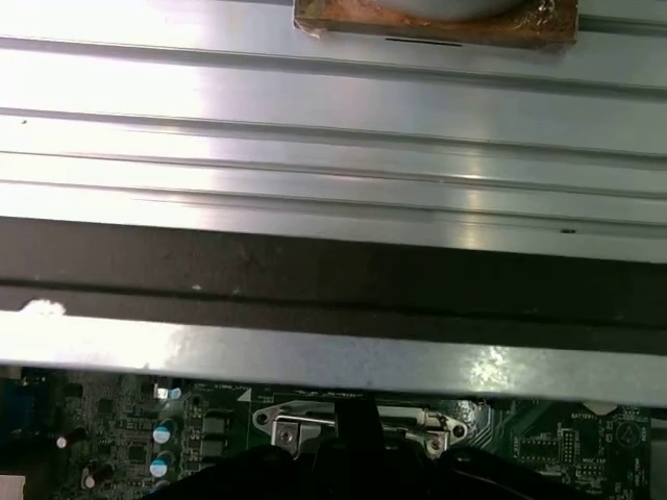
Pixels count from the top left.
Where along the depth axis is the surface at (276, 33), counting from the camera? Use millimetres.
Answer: The surface at (276, 33) sits about 232 millimetres away.
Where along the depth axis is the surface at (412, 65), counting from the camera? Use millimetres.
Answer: The surface at (412, 65) sits about 234 millimetres away.
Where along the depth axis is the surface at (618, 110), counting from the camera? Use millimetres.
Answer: The surface at (618, 110) sits about 240 millimetres away.
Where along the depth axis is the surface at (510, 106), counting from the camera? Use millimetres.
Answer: The surface at (510, 106) sits about 238 millimetres away.
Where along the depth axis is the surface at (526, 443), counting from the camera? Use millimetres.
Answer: The surface at (526, 443) sits about 199 millimetres away.
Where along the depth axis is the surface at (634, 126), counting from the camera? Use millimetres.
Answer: The surface at (634, 126) sits about 241 millimetres away.
